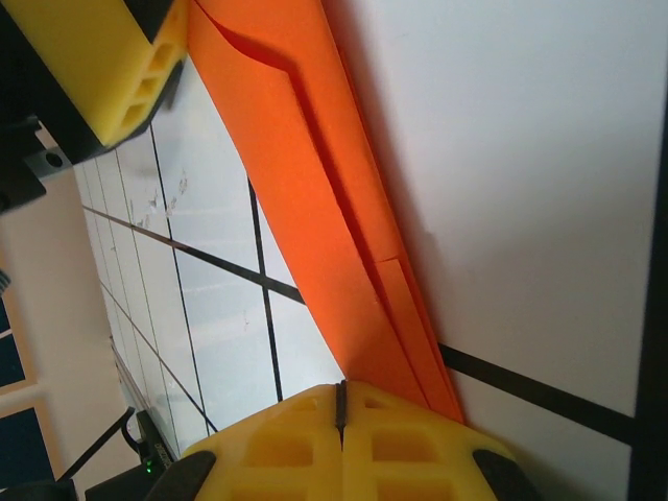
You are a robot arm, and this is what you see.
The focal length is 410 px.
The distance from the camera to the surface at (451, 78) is 60 millimetres.
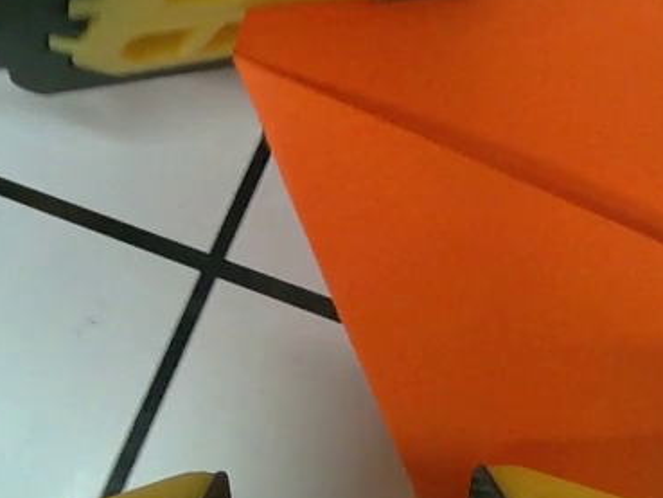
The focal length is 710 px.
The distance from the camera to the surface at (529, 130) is 133 millimetres.
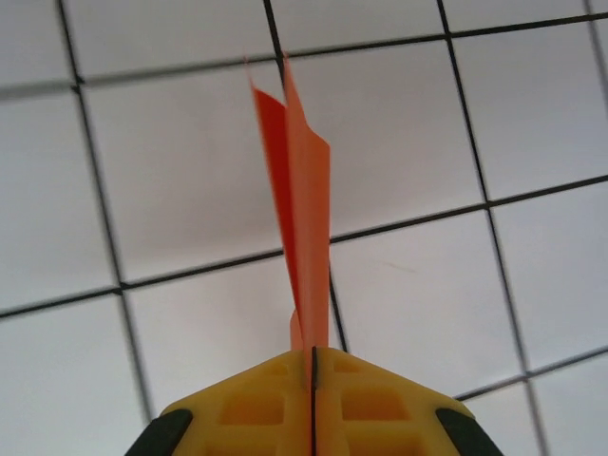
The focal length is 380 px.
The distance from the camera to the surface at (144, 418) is 177 millimetres.
